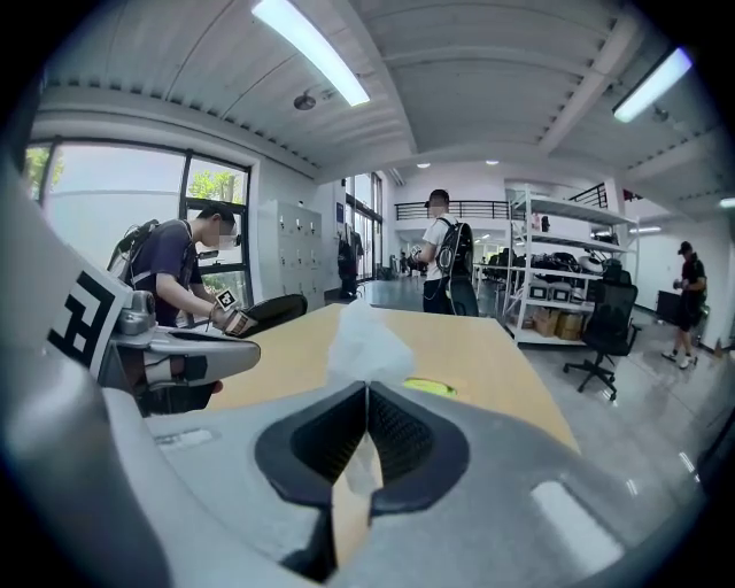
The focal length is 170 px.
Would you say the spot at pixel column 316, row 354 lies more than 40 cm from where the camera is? Yes
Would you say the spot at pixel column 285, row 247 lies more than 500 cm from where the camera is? No
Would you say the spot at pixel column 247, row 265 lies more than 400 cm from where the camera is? No
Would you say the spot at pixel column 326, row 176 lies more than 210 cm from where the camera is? Yes
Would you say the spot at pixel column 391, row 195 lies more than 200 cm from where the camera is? Yes
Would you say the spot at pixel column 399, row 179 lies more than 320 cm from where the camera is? Yes
